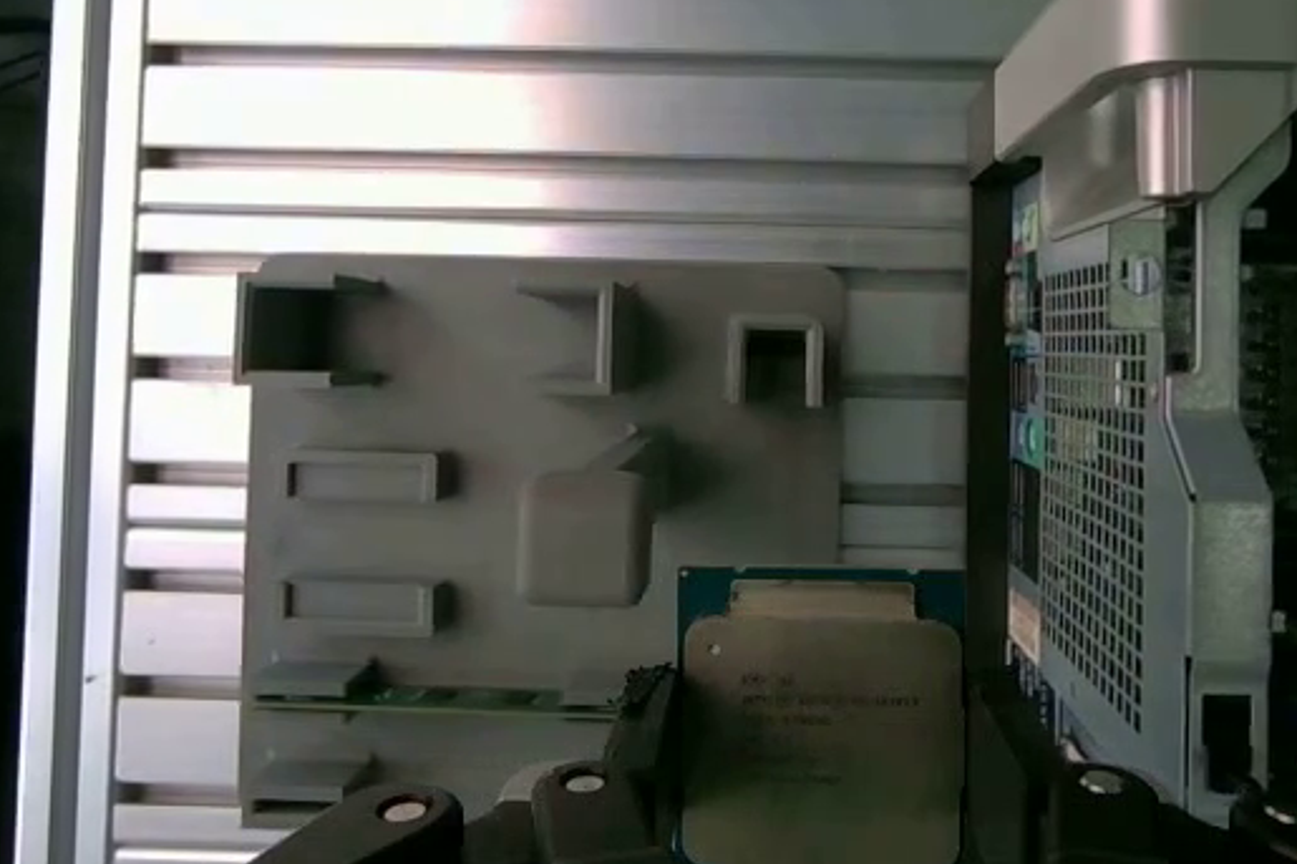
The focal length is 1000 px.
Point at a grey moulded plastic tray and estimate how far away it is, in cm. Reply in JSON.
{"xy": [499, 447], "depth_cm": 36.6}
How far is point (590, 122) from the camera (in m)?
0.376
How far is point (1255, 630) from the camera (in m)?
0.200
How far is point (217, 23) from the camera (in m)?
0.379
